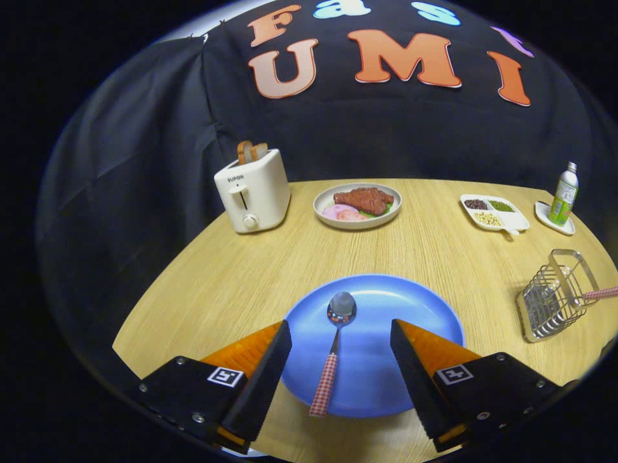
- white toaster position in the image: (252,191)
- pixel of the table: (226,283)
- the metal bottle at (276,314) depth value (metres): not in this picture
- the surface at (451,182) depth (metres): 0.520
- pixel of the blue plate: (400,308)
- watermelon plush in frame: false
